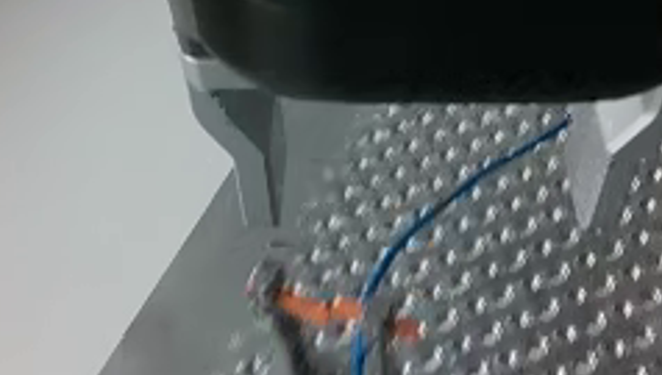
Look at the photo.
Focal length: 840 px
Operator: Checking: how far is the point at 134,76 from the point at 184,115?
[A] 3 centimetres
[B] 5 centimetres
[C] 2 centimetres
Robot: [B]
Operator: Could you tell me how far apart the point at 326,151 and the point at 154,73 really are?
[A] 6 centimetres
[B] 13 centimetres
Robot: [B]
Operator: What's the range from the camera to the point at 326,151?
[A] 13 centimetres
[B] 82 centimetres
[C] 24 centimetres
[D] 44 centimetres
Robot: [D]
